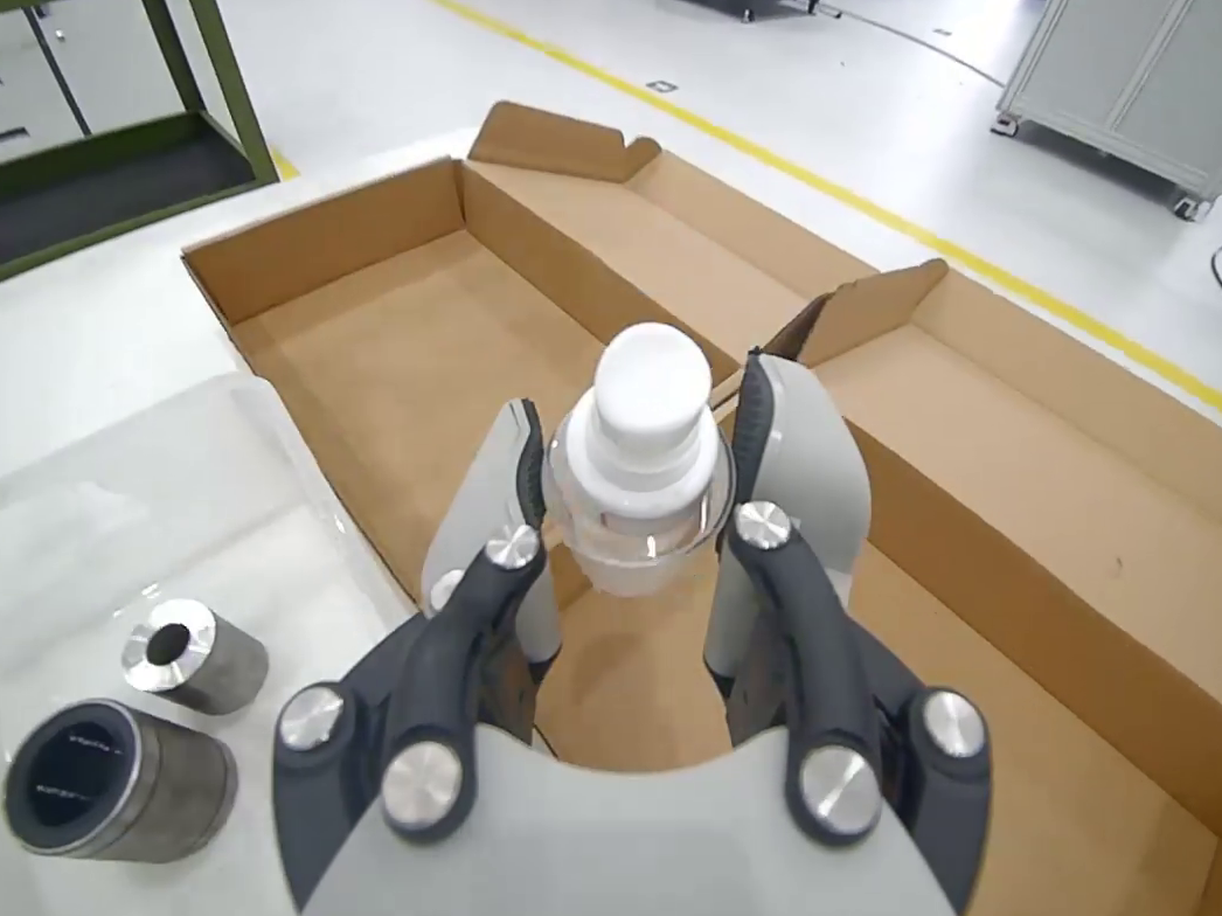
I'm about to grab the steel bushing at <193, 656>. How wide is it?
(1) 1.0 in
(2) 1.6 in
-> (2) 1.6 in
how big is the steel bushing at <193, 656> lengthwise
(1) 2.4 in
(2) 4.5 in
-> (1) 2.4 in
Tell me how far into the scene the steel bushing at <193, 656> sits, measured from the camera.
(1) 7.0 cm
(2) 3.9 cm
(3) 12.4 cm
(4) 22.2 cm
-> (4) 22.2 cm
